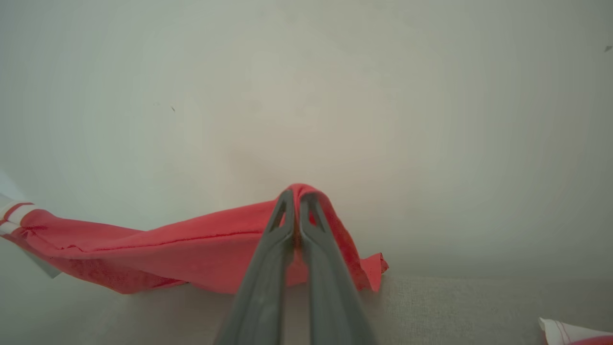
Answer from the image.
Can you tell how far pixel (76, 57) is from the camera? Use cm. Approx. 45.9 cm.
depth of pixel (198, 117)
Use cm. Approx. 42.3 cm.
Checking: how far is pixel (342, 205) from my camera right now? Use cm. Approx. 40.8 cm.
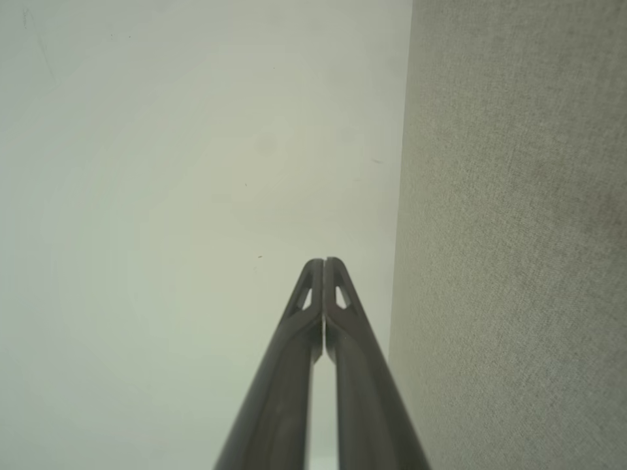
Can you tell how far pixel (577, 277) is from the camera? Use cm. Approx. 13.4 cm.
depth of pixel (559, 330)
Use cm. Approx. 14.4 cm.
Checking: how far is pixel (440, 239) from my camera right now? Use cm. Approx. 28.5 cm.
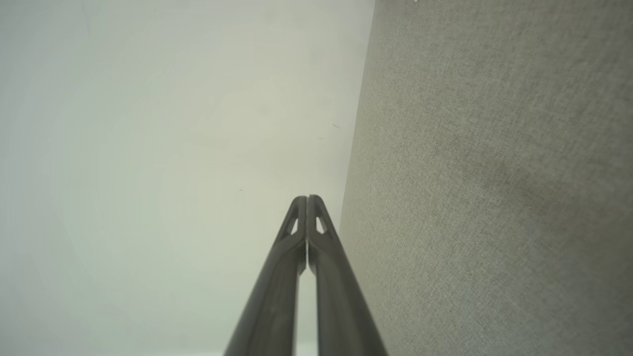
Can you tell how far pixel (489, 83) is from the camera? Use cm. Approx. 14.4 cm.
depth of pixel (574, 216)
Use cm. Approx. 10.2 cm.
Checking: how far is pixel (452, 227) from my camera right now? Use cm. Approx. 17.4 cm.
